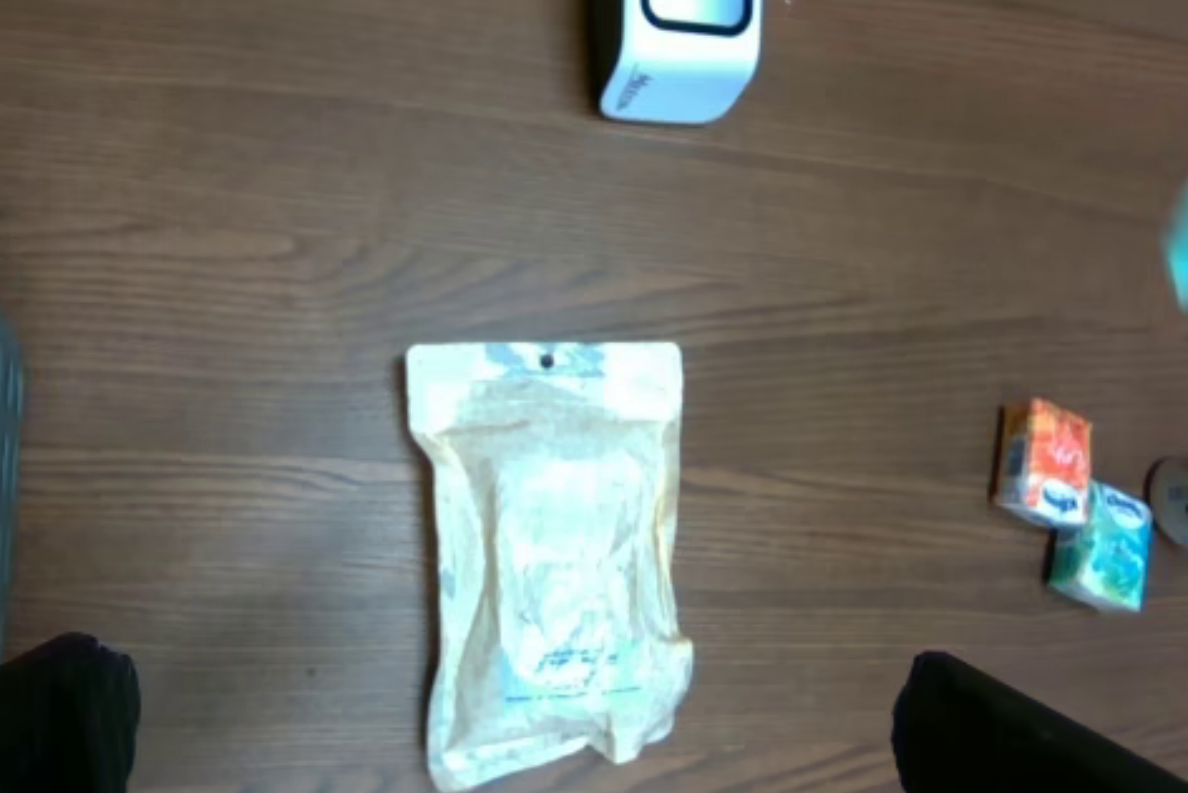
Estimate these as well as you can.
**Is the small orange carton at (1043, 482) more than 0.13 m in width? Reply YES or NO.**
NO.

**distance camera the small orange carton at (1043, 482)**
0.529 m.

